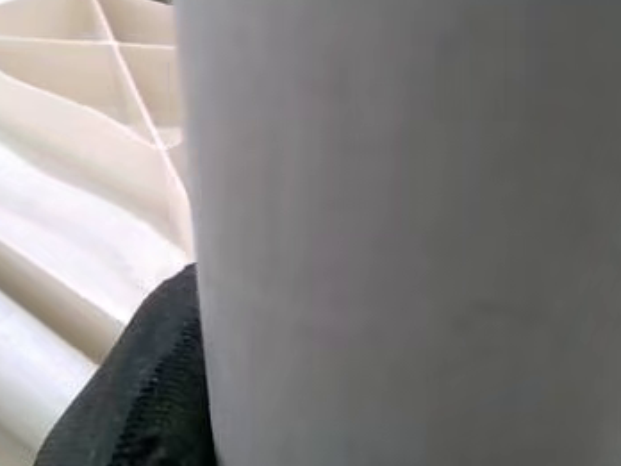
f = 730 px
Q1. camera distance: pixel column 364, row 225 less than pixel column 106, row 227? Return a boolean.
A1. true

Q2. Tell me the distance from the viewpoint to pixel column 552, row 129. A rough figure will do.
A2. 2 inches

Q3. Could you check which is nearer to the camera, pixel column 607, row 166 or pixel column 68, row 363?
A3. pixel column 607, row 166

Q4. How far away from the viewer does pixel column 525, row 33 sit? A rough figure will do.
A4. 2 inches

Q5. How much distance separates the camera from pixel column 168, row 347? A rough figure will do.
A5. 3 inches

